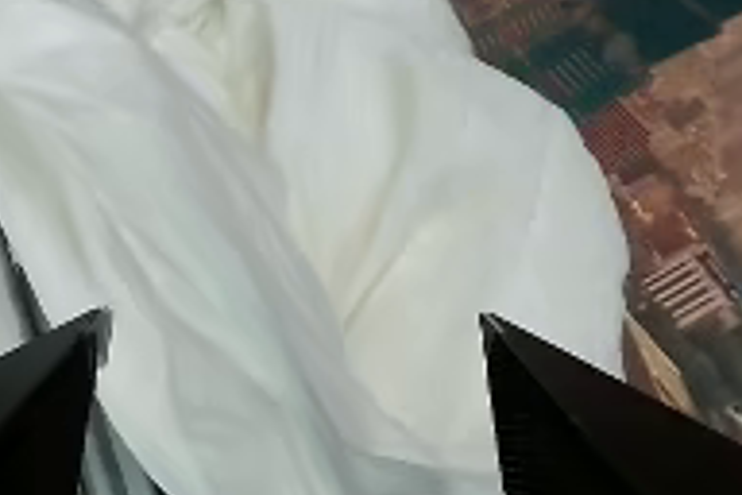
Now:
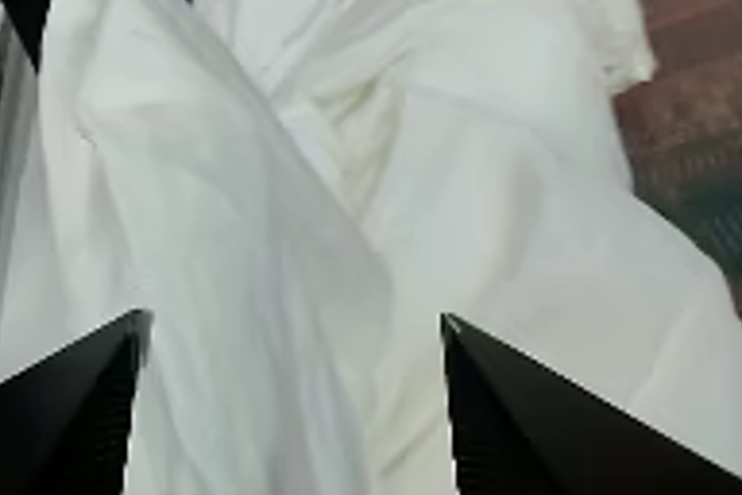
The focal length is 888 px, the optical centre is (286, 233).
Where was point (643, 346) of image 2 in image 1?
[521, 191]
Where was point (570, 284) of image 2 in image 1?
[454, 153]
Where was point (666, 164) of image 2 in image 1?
[498, 27]
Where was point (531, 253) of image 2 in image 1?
[417, 134]
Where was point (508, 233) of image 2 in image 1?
[394, 121]
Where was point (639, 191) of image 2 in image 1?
[480, 53]
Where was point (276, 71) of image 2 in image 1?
out of view
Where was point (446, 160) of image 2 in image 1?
[326, 65]
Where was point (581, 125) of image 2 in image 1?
[419, 4]
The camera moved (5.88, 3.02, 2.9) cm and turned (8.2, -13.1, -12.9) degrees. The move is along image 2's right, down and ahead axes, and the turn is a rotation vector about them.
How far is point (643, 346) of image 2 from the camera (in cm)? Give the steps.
Match in image 1: (521, 191)
Lens distortion: small
Without the rotation = (521, 191) rotated by (-8.2, 13.1, 12.9) degrees = (747, 404)
Parallax in x = 747 − 643 = 104 px
Pixels from centre = 747 − 286 = 461 px
Depth = (focal length × move right − pixels from centre × move ahead) ÷ parallax = (888 × 5.88 − 461 × 2.9) ÷ 104 = (5221.44 − 1336.9) ÷ 104 = 3884.54 ÷ 104 = 37.4 cm
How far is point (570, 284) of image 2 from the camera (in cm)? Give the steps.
Match in image 1: (454, 153)
Lens distortion: small
Without the rotation = (454, 153) rotated by (-8.2, 13.1, 12.9) degrees = (677, 345)
Parallax in x = 677 − 570 = 107 px
Pixels from centre = 677 − 286 = 391 px
Depth = (focal length × move right − pixels from centre × move ahead) ÷ parallax = (888 × 5.88 − 391 × 2.9) ÷ 107 = (5221.44 − 1133.9) ÷ 107 = 4087.54 ÷ 107 = 38.2 cm
